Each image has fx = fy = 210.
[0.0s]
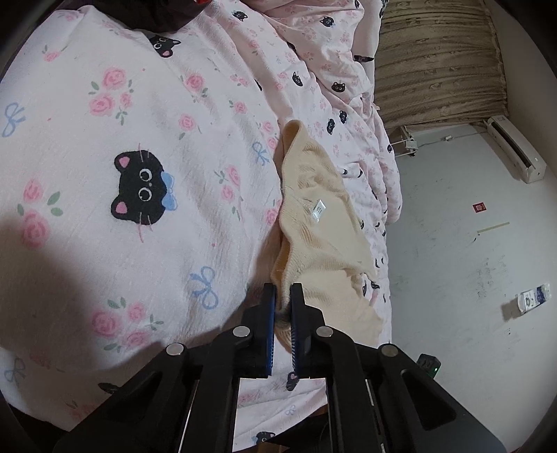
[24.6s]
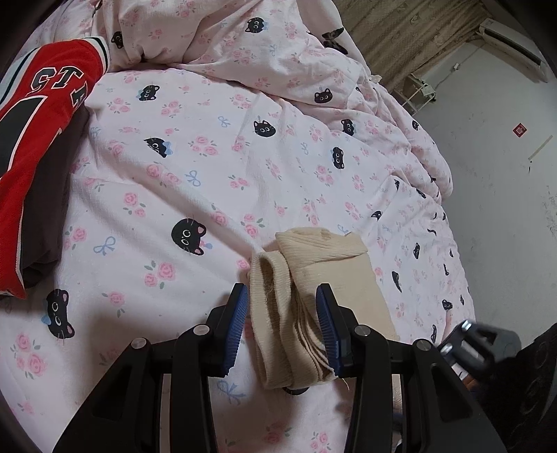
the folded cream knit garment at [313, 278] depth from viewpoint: 0.146 m
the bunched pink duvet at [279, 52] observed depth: 0.214 m
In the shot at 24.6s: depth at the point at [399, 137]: 0.376 m
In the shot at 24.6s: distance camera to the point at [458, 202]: 1.106 m
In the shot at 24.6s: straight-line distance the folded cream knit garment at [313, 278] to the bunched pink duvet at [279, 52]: 0.289 m
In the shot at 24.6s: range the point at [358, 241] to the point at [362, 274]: 0.033 m
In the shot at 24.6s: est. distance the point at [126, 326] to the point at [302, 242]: 0.133 m
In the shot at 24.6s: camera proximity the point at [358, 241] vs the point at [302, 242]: the point at [302, 242]
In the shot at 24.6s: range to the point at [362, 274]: 0.177 m
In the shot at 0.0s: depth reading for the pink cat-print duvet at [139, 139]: 0.072 m
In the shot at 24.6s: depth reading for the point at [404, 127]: 0.447 m
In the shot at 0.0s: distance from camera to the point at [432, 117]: 1.572 m
